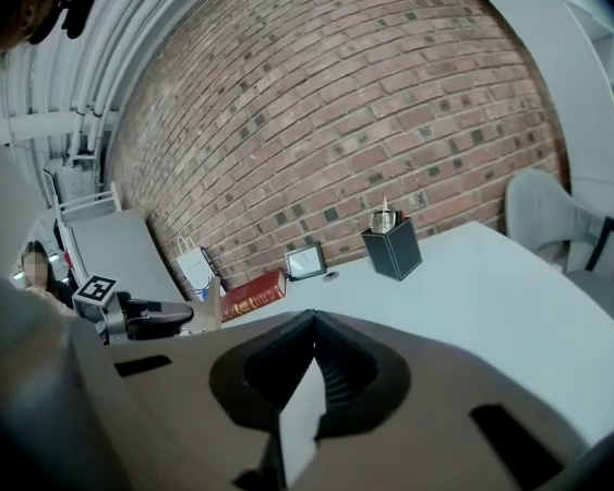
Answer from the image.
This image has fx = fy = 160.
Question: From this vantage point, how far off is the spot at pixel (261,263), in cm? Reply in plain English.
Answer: The image puts the spot at pixel (261,263) at a depth of 70.0 cm.

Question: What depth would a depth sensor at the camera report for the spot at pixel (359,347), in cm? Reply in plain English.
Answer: The spot at pixel (359,347) sits 6.6 cm from the camera.

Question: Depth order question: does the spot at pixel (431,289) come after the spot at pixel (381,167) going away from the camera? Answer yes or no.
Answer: No

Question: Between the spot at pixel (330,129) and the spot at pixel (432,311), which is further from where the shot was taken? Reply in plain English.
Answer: Comparing the spot at pixel (330,129) and the spot at pixel (432,311), the more distant object is the spot at pixel (330,129).

